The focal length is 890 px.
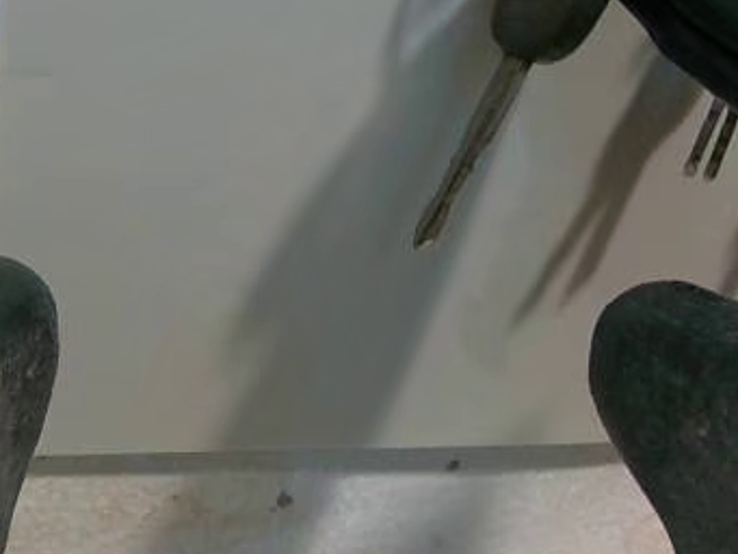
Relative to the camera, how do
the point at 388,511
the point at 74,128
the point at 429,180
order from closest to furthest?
the point at 74,128 < the point at 429,180 < the point at 388,511

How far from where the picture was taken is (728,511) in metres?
0.082

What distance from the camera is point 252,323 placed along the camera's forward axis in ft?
0.675

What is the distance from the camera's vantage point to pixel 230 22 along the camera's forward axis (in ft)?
0.560

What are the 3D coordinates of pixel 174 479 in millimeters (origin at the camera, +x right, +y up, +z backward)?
(-49, -50, -219)

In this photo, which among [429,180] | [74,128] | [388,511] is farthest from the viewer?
[388,511]

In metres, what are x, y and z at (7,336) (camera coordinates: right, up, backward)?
(-0.035, -0.006, -0.082)

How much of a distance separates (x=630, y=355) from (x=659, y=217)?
0.521 feet

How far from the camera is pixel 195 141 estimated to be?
179 millimetres

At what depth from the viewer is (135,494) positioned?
8.48 inches

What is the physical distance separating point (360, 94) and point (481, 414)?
0.350ft

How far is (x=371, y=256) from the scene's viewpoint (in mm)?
212

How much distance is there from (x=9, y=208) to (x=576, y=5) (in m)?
0.120

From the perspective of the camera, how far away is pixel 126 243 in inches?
7.15

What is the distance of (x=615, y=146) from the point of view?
0.756 feet

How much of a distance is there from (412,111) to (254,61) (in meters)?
0.040

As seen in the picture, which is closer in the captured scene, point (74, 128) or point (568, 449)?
point (74, 128)

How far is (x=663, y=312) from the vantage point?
0.097 metres

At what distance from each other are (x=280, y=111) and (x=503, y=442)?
0.130 meters

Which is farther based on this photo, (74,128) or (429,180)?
(429,180)

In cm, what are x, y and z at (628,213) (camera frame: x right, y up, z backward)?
(6.8, 1.7, -24.3)

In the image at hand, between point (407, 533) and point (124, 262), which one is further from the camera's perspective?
point (407, 533)

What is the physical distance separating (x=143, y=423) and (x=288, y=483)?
49 mm
